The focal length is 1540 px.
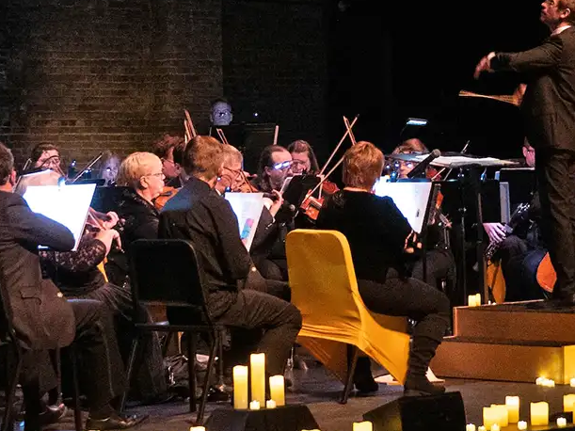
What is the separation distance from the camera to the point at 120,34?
1296 cm

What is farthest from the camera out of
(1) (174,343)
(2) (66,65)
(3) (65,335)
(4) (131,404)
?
(2) (66,65)

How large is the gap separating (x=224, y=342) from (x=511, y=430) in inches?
142

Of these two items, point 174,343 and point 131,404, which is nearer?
point 131,404

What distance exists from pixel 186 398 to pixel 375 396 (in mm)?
900

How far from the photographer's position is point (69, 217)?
6618 millimetres

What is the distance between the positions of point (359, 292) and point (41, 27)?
6.35m

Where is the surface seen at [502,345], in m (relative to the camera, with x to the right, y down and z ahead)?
(1.03, 0.63, 7.63)

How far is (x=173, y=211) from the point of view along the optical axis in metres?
6.57

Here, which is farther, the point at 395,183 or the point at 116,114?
the point at 116,114

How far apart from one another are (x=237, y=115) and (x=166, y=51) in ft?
3.09

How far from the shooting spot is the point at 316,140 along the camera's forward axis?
13910 mm

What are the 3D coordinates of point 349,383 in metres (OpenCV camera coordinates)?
(0.28, 0.76, 7.09)

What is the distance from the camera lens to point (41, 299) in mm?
6034

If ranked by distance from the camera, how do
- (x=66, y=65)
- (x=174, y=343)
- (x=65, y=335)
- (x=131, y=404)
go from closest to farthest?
1. (x=65, y=335)
2. (x=131, y=404)
3. (x=174, y=343)
4. (x=66, y=65)

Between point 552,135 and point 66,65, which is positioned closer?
point 552,135

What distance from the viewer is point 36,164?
30.8 feet

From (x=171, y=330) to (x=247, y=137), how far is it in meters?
6.28

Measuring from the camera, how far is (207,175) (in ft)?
22.0

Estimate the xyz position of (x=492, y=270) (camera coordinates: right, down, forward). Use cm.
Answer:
(139, 38, 1074)

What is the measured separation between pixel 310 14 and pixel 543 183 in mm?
6843

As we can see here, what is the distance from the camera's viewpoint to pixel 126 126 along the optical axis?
512 inches

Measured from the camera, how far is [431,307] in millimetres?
7014
